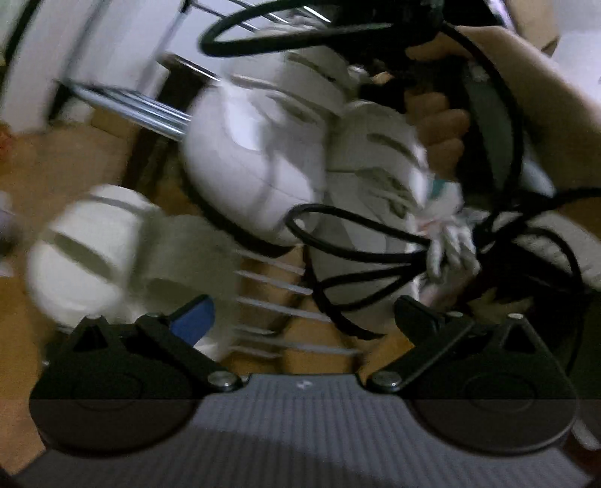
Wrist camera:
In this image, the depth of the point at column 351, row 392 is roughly 57 mm.
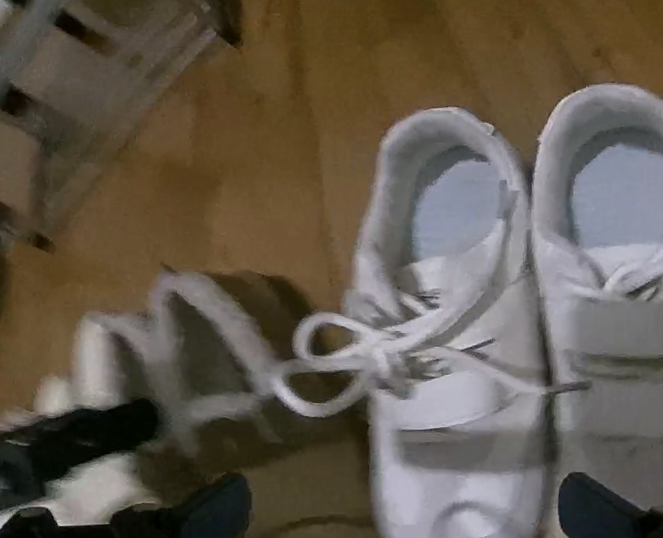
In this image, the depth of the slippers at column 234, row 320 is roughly 309 mm.
